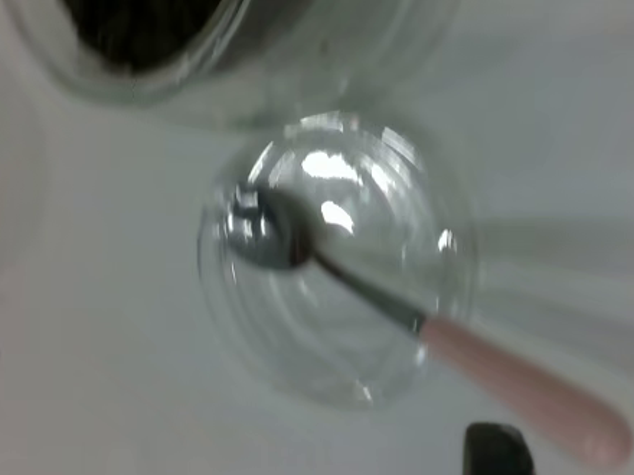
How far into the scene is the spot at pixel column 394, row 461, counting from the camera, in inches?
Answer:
Around 10.7 inches.
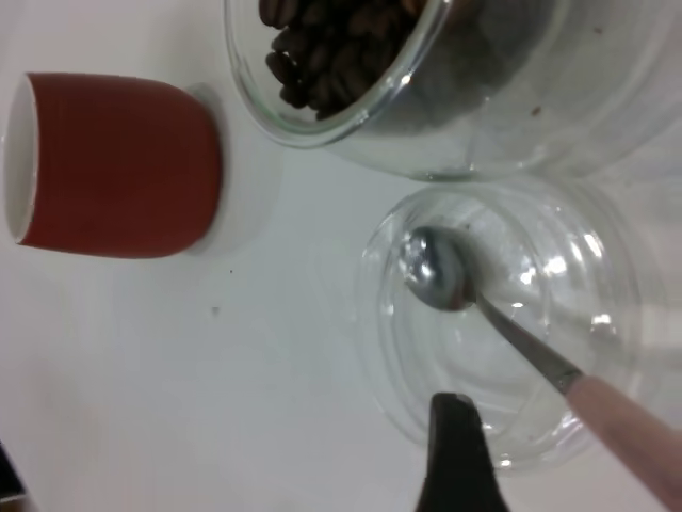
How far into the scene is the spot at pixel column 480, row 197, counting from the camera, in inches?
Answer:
Around 8.0 inches.
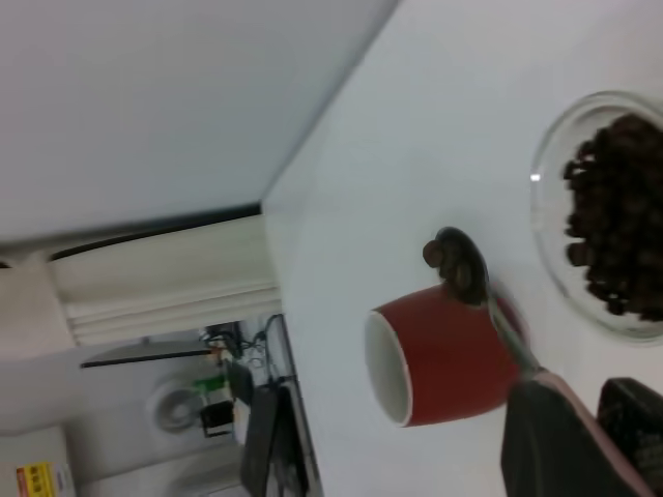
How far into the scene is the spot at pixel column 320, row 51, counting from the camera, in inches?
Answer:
Around 21.5 inches.
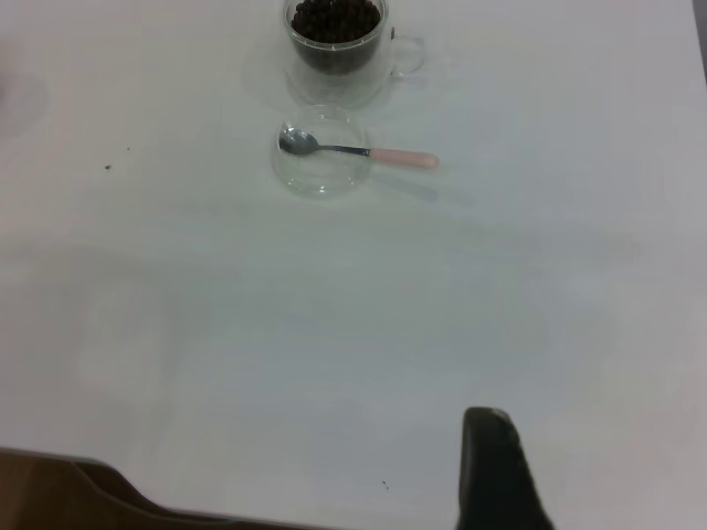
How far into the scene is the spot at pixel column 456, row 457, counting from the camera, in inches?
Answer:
Around 17.8 inches.
